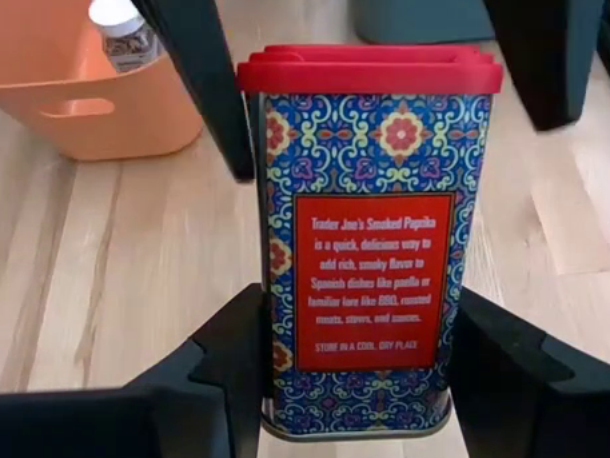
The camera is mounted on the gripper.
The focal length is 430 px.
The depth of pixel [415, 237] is 0.076 metres.
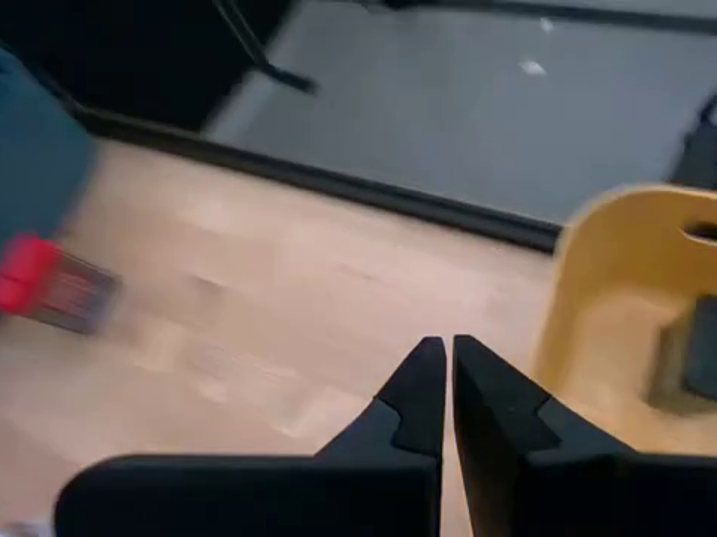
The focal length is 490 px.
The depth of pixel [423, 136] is 1.442 metres.
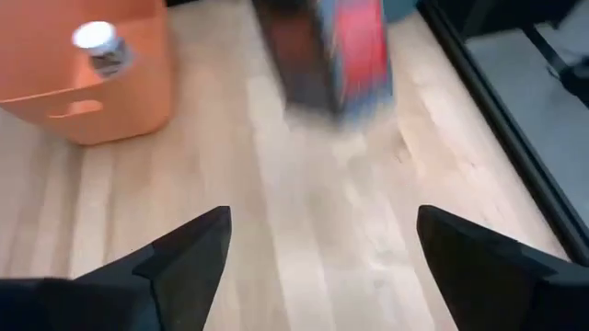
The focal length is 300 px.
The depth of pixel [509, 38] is 1.545 metres.
